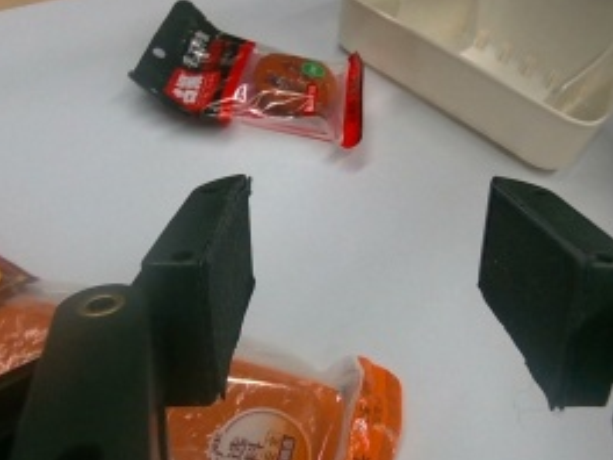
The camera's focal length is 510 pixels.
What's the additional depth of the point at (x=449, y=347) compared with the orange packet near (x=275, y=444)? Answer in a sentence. The point at (x=449, y=347) is farther by 3 inches.
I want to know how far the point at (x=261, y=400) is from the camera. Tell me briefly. Around 8 inches.
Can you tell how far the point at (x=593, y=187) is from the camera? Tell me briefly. Somewhere near 14 inches.
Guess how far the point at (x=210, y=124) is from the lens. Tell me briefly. Roughly 13 inches from the viewpoint.
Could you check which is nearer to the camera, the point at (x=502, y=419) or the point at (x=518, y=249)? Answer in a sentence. The point at (x=518, y=249) sits closer.
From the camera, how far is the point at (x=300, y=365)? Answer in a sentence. The depth is 9 inches.
